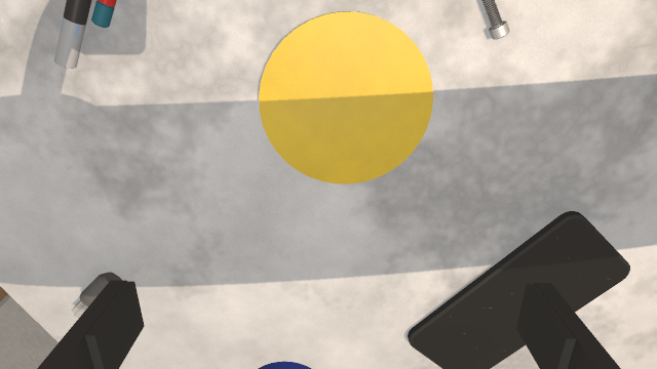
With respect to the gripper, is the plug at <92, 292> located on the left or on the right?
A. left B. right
A. left
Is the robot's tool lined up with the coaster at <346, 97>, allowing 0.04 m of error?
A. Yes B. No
A. Yes
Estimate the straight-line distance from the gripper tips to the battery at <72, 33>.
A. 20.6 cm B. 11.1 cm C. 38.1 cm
A. 20.6 cm
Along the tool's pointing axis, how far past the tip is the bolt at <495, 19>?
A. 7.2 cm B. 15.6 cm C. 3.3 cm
B. 15.6 cm
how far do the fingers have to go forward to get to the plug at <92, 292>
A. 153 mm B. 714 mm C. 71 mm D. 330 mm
A. 153 mm
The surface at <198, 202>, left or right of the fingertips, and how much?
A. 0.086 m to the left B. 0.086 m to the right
A. 0.086 m to the left
